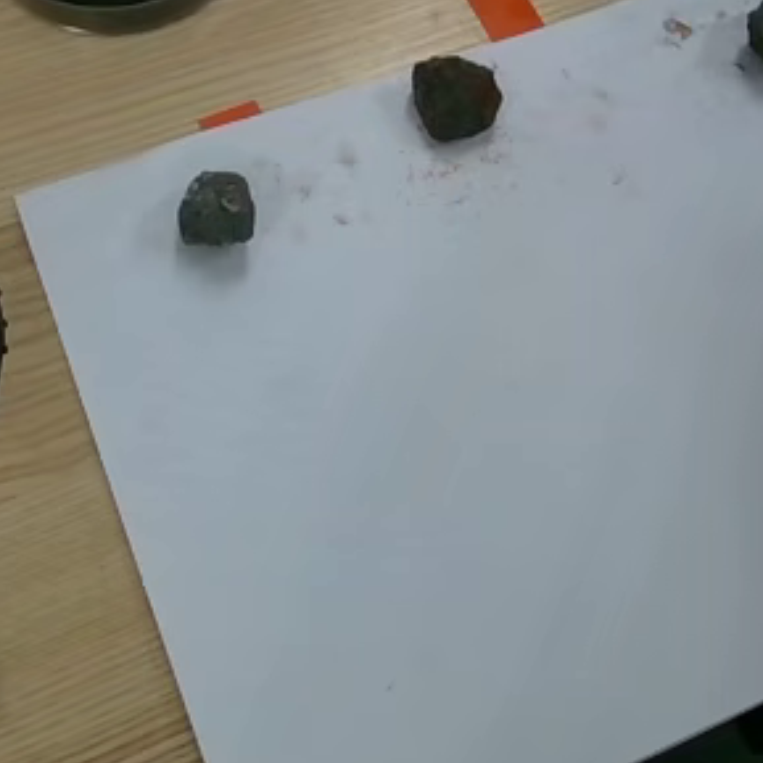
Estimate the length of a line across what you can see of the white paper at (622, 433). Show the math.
Real span ≈ 21.3 cm
Edge pixels: (490, 46), (721, 720)
Span in the image = √((721 − 490)² + (720 − 46)²) = 712 px
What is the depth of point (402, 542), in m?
0.273
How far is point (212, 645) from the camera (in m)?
0.259
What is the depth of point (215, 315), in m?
0.299
